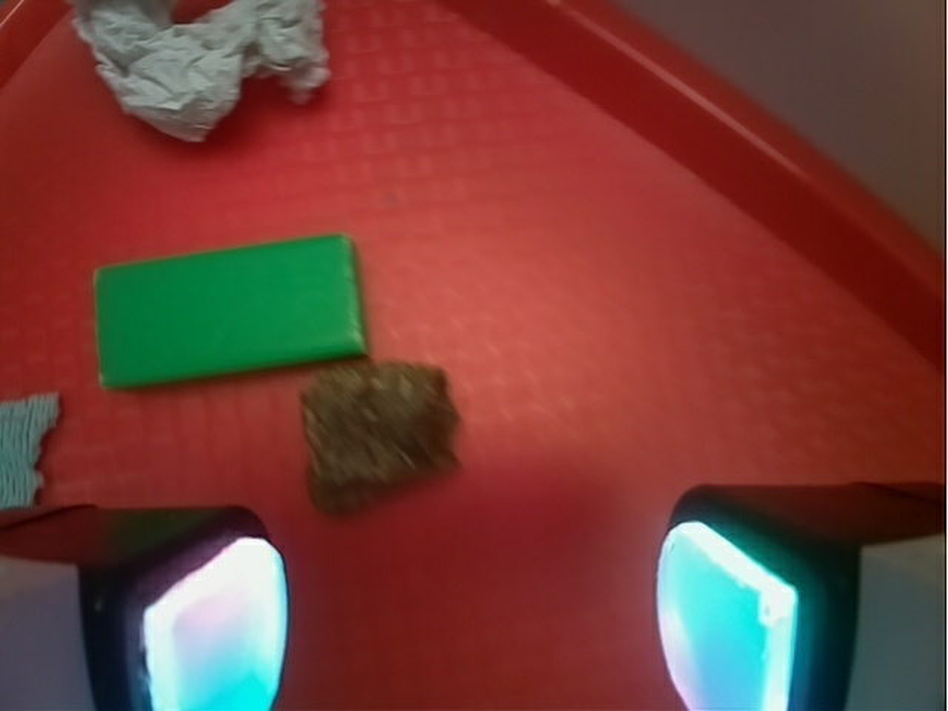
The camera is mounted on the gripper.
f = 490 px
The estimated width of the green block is 3.0 cm.
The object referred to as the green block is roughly 6.3 cm long.
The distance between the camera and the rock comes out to 10.0 cm.
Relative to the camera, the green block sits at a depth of 11.4 cm.
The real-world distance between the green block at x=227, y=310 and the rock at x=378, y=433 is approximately 4.8 cm.
